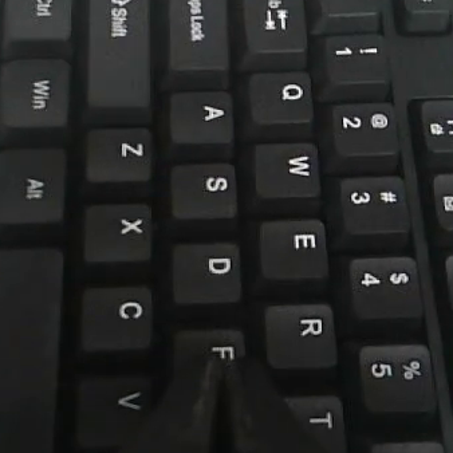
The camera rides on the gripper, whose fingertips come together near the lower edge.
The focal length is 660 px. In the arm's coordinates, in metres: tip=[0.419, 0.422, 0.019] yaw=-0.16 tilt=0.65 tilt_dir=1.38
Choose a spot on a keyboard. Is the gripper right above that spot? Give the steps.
Keyboard: at (262, 161)
Spot straight below the gripper: (217, 442)
Gap right in the image ≈ 0.009 m
Gap up in the image ≈ 0.061 m
Image right, in the arm's axes = (cos(yaw), sin(yaw)) = (cos(-0.16), sin(-0.16)) = (0.987, -0.159)
Image up, in the arm's axes = (-sin(yaw), cos(yaw)) = (0.159, 0.987)
Move = gap right × image right + gap up × image up = 0.009 × (0.987, -0.159) + 0.061 × (0.159, 0.987) = (0.019, 0.059) m
Goal = tip + move = (0.419, 0.422) + (0.019, 0.059) = (0.438, 0.481) m
Distance to move = √(0.019² + 0.059²) = 0.062 m
Lined up (within 0.02 m)? 0.062 ≥ 0.02, so no
